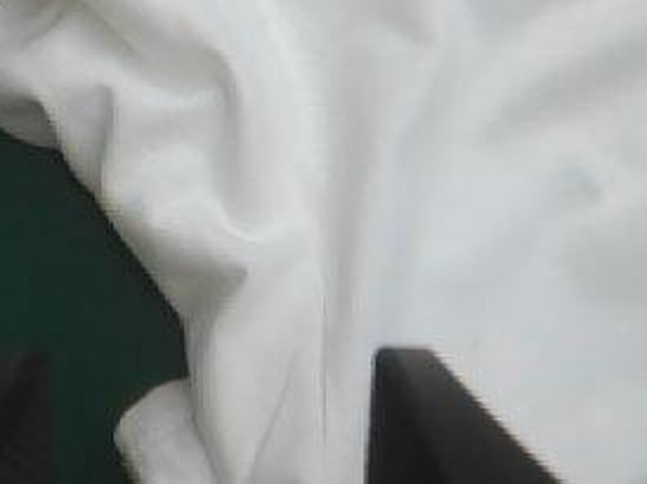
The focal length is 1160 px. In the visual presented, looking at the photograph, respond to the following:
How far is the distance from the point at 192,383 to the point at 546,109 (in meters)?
0.12

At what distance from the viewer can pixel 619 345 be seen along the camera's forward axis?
12.98 inches

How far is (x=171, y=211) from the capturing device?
12.35 inches

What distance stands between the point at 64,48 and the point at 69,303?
2.74 inches

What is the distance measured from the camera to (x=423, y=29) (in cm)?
33.0

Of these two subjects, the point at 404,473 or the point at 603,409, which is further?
the point at 603,409

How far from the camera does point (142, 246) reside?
1.024 feet

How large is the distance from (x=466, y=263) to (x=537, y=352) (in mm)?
30

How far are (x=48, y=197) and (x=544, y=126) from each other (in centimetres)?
13.9

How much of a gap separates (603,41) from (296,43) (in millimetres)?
87

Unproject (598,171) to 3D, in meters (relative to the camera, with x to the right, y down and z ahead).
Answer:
(0.076, -0.020, 0.333)

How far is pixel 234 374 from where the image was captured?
30.1 centimetres

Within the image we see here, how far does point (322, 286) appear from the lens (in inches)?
12.58

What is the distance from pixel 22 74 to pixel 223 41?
5.6 centimetres

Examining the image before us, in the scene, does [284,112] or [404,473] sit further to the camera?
[284,112]

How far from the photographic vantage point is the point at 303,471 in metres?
0.29

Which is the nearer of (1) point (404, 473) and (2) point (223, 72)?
(1) point (404, 473)

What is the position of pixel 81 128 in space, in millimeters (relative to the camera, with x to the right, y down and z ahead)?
(-66, -31, 313)

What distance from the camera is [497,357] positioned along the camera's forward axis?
326 mm

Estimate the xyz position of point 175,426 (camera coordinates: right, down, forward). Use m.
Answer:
(-0.038, 0.047, 0.306)

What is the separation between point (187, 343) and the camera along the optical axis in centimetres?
31.0
